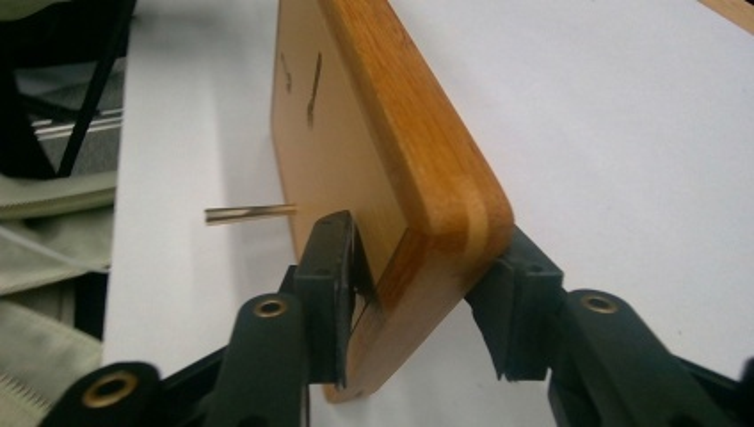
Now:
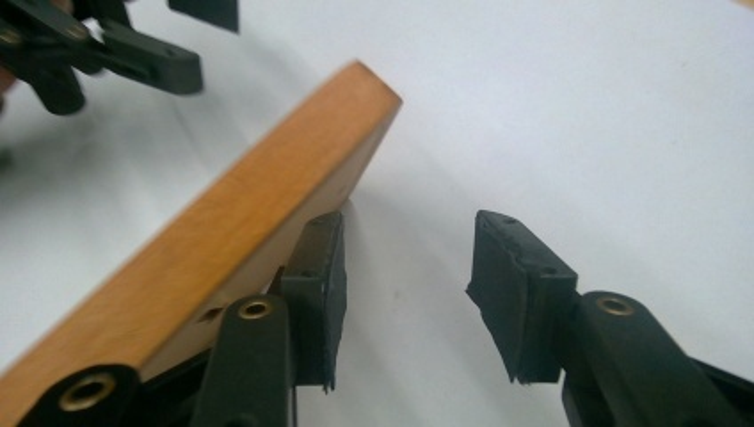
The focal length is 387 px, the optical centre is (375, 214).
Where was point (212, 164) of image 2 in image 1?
hidden
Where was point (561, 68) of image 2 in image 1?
[639, 69]
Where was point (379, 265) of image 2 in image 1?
hidden
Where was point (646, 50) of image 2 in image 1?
[713, 76]
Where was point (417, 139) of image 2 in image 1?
[511, 81]
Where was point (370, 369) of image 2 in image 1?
hidden
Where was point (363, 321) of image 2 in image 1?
hidden
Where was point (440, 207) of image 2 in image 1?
[521, 127]
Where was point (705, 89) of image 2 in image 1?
out of view
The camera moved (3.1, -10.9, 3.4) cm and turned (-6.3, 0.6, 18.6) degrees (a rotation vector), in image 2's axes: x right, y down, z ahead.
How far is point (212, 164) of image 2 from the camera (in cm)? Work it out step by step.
In image 1: hidden, so can't triangulate
Depth ≈ 24.9 cm
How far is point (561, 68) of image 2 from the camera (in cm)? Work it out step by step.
In image 1: (639, 69)
Lens distortion: small
Without the rotation = (639, 69) rotated by (6.3, -0.6, -18.6) degrees = (579, -62)
Disparity in y = -62 - 68 = -130 px
Pixels from centre = -62 - 214 = -276 px
Depth = (focal length * move down - pixels from centre * move ahead) / disparity = (387 * (-10.9) - (-276) * 3.4) / (-130) = (-4218.3 - (-938.4)) / (-130) = -3279.9 / (-130) = 25.2 cm
